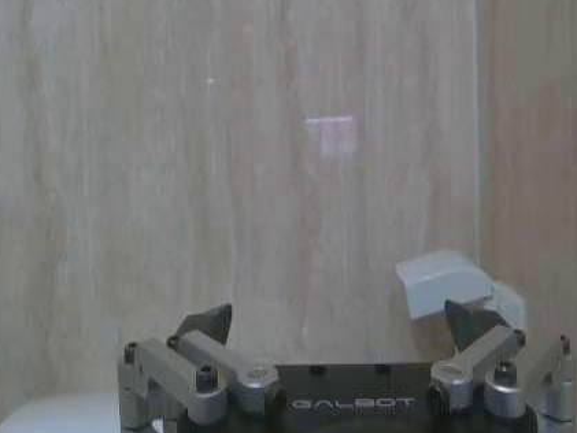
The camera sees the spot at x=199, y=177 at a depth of 70 centimeters.
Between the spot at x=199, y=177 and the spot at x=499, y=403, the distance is 62 centimeters.
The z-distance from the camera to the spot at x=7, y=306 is 72 centimeters.
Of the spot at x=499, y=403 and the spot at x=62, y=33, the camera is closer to the spot at x=499, y=403.
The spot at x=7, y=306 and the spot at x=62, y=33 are 33 centimeters apart.
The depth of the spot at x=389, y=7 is 67 centimeters.
